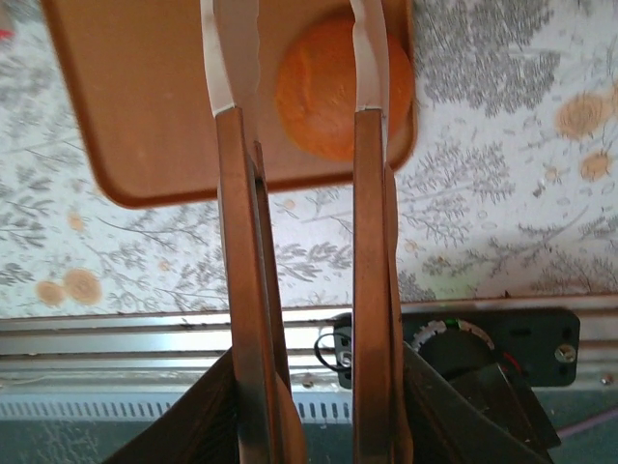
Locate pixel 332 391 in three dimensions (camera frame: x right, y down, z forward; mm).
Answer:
(21, 150, 359)

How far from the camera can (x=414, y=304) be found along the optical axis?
0.33m

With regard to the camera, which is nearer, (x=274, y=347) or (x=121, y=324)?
(x=274, y=347)

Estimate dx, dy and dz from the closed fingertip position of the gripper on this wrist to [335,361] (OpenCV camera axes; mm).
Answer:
(21, 85, 254)

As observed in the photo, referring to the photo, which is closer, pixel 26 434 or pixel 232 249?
pixel 232 249

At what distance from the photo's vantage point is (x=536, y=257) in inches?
11.79

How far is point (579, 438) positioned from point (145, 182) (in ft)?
1.49

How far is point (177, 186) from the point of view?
321 millimetres

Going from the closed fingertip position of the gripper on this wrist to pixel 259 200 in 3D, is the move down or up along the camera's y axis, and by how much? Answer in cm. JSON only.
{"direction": "up", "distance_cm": 4.0}

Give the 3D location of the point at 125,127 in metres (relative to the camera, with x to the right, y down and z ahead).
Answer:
(-0.154, -0.090, 0.311)

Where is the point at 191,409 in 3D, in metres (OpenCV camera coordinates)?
(-0.020, 0.029, 0.062)

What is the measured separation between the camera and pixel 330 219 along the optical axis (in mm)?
314

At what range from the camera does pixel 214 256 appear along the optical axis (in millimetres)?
340

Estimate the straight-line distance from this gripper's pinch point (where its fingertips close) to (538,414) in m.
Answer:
0.17

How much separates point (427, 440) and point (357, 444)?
1.8 cm

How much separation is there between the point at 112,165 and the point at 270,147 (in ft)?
0.47

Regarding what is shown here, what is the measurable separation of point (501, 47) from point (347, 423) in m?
0.35

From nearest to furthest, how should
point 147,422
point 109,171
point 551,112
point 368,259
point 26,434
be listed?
point 368,259 < point 551,112 < point 109,171 < point 147,422 < point 26,434

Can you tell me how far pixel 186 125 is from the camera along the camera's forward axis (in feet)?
0.99

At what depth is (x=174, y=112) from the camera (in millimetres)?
301

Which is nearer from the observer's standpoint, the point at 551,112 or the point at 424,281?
the point at 551,112

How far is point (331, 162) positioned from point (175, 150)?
5.13 inches

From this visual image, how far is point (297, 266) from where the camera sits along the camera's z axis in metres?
0.33

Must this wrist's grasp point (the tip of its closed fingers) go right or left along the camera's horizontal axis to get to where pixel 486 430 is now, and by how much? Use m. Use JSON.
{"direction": "right", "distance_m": 0.024}

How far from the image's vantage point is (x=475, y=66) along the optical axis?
0.27m

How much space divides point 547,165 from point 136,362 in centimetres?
41.5

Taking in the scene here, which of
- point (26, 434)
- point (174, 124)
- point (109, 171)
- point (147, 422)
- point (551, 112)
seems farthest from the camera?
point (26, 434)
